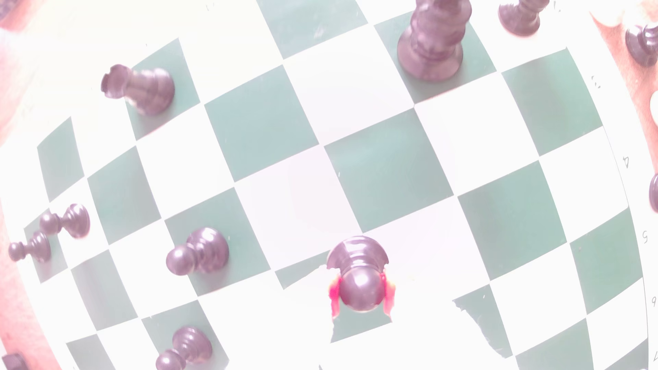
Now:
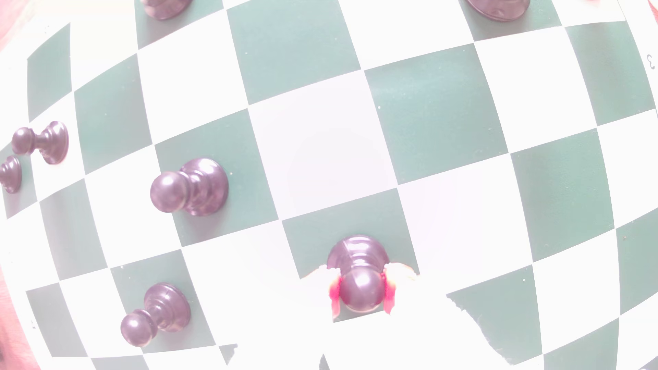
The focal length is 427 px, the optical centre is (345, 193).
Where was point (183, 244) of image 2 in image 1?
[198, 294]
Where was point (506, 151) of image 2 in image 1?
[452, 194]
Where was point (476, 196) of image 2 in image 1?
[429, 236]
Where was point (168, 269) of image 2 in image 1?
[189, 315]
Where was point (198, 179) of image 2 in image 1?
[203, 246]
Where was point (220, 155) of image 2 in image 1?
[218, 224]
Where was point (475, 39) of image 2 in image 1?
[415, 102]
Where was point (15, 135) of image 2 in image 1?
[42, 219]
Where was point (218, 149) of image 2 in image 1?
[216, 219]
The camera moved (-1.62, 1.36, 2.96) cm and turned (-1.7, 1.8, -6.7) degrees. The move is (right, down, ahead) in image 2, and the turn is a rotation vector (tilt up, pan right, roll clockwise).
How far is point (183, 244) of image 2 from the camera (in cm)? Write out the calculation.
In image 1: (198, 294)
Lens distortion: too large to triangulate
Estimated depth ≈ 13.4 cm
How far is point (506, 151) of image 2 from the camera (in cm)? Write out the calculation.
In image 1: (452, 194)
Lens distortion: too large to triangulate
Estimated depth ≈ 12.4 cm
